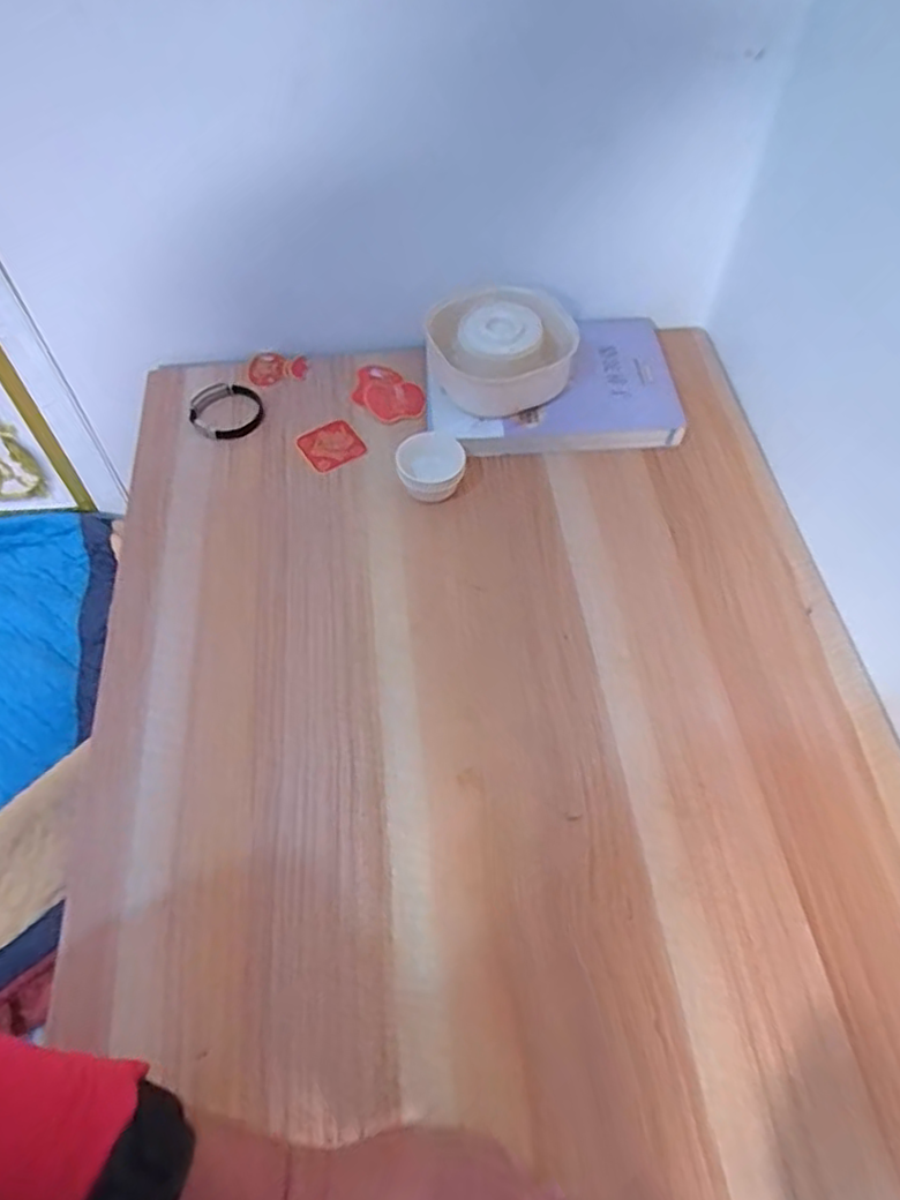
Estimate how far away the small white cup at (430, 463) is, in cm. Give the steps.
Opposite edges: (431, 431), (430, 503)
True size ≈ 6.4 cm
Size in the image = √((431 - 430)² + (503 - 431)²) = 72 px
Focal length ≈ 750 px
Distance = focal length · true size / size in the image = 750 · 6.4 / 72 = 66.7 cm
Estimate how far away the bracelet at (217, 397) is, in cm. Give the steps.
Opposite edges: (188, 412), (265, 412)
True size ≈ 7.5 cm
Size in the image = 265 - 188 = 77 px
Distance = focal length · true size / size in the image = 750 · 7.5 / 77 = 73.1 cm
